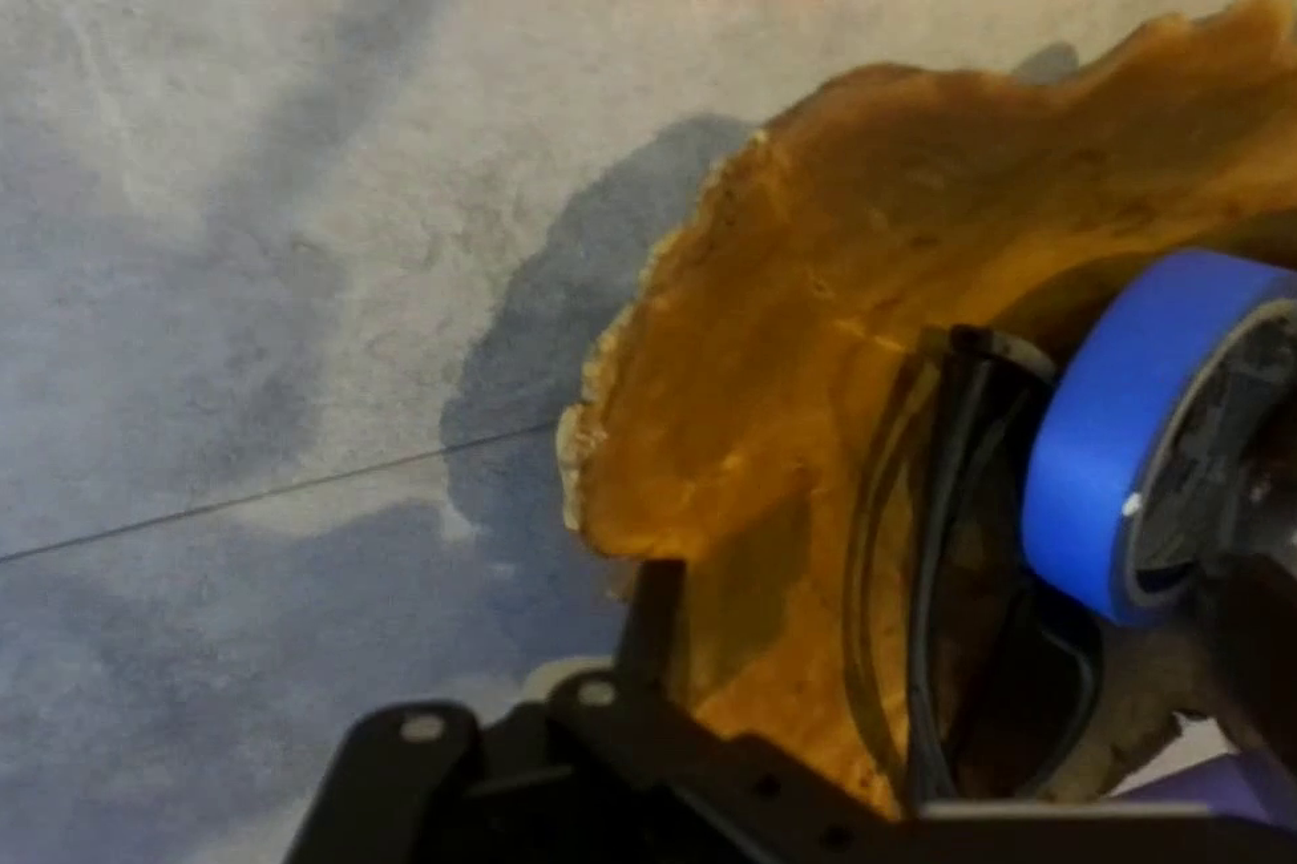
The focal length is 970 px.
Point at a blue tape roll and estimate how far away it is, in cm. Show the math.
Location: (1099, 452)
Edges: (1071, 594), (1229, 255)
Size in the image = sqrt((1229 - 1071)^2 + (594 - 255)^2) = 374 px
Real size ≈ 8.7 cm
Distance = focal length * real size / size in the image = 970 * 8.7 / 374 = 22.6 cm
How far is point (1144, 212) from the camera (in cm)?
23.6
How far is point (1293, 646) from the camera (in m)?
0.136
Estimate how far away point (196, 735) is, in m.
0.250
